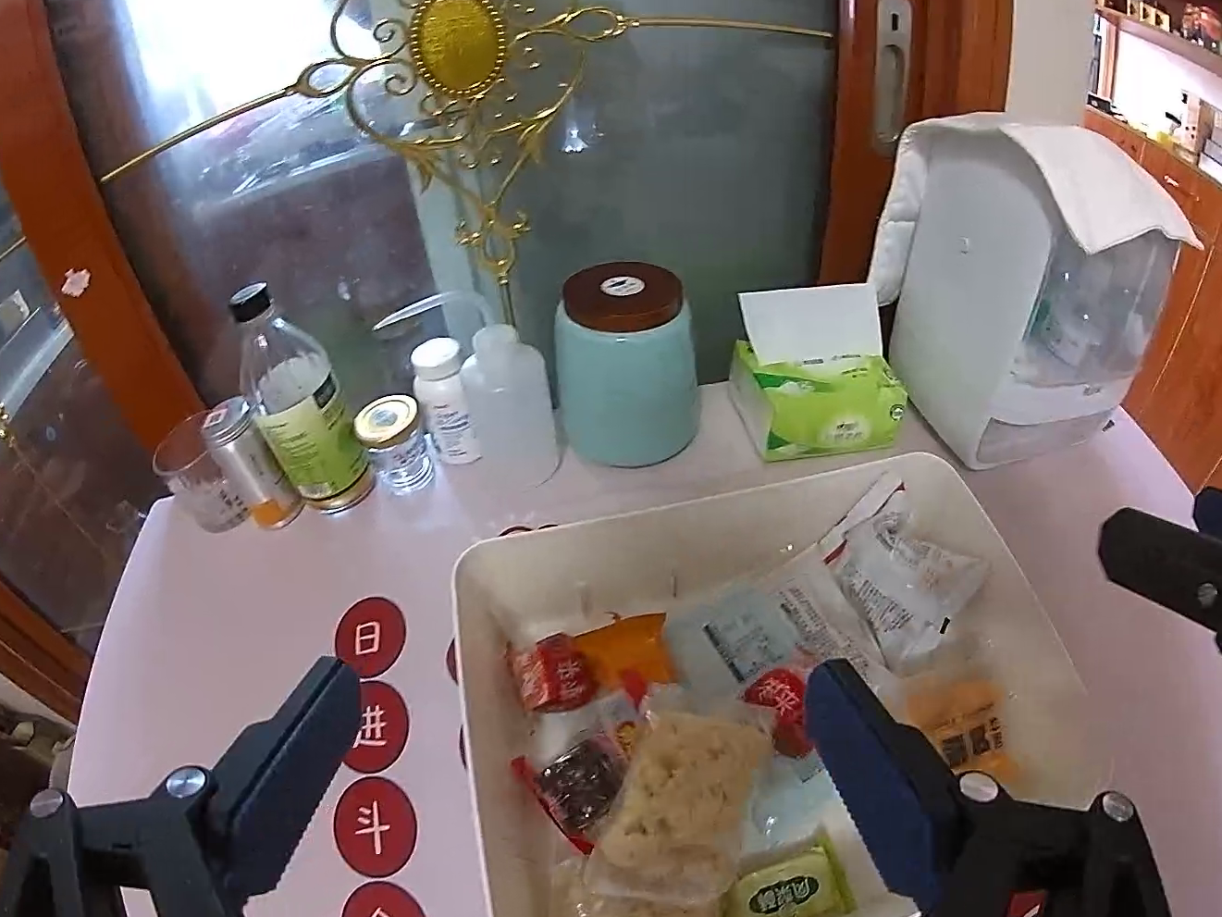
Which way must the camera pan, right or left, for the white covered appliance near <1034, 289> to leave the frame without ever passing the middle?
left

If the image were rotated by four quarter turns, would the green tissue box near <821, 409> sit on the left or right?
right

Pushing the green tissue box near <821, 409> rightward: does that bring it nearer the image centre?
no

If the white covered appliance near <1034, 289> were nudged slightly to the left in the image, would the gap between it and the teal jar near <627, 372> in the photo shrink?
yes

